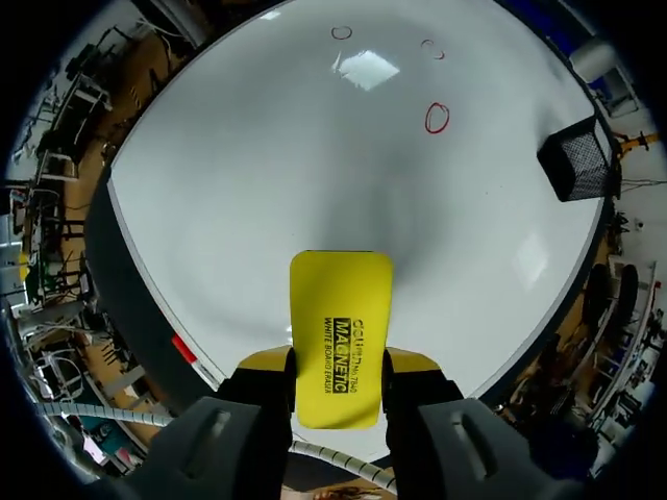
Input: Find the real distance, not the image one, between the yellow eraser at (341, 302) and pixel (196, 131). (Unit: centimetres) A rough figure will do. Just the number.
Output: 24
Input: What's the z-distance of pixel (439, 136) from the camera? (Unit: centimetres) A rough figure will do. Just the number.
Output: 17
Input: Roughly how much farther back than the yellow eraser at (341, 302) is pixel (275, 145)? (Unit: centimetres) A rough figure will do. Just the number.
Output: 8
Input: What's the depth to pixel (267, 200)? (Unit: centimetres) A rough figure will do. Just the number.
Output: 18
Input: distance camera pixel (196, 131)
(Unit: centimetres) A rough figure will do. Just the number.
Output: 18
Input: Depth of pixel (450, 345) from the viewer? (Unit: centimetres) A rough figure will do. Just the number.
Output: 18
